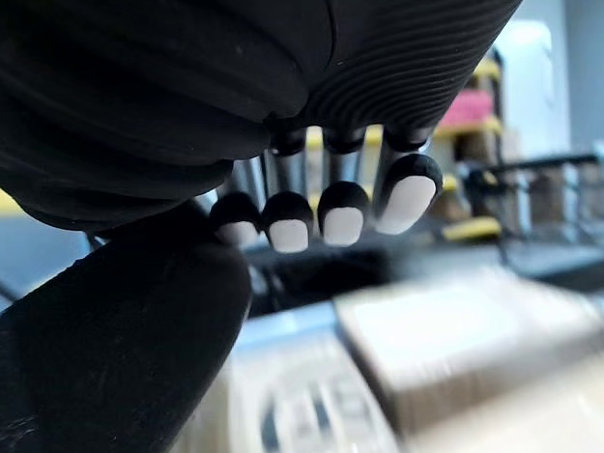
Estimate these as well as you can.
- So how far away from us is the surface at (196, 172) in this picture?
A. 82 millimetres
B. 130 millimetres
- A
- Between the surface at (246, 160) and the surface at (395, 104), which is further from where the shot was taken?
A. the surface at (395, 104)
B. the surface at (246, 160)
- B
- distance camera the surface at (188, 370)
A. 83 millimetres
B. 16 millimetres
C. 28 millimetres
D. 48 millimetres
- A
- i need the depth for the surface at (227, 282)
A. 37 millimetres
B. 105 millimetres
C. 62 millimetres
D. 178 millimetres
- B
- dist the surface at (187, 344) to the surface at (94, 378)?
A. 27 millimetres
B. 51 millimetres
- A
- So how far away from us is the surface at (94, 378) in this picture?
A. 81 millimetres
B. 148 millimetres
- A
- I need to know: is the surface at (187, 344) over 40 millimetres from the camera?
A. Yes
B. No
- A
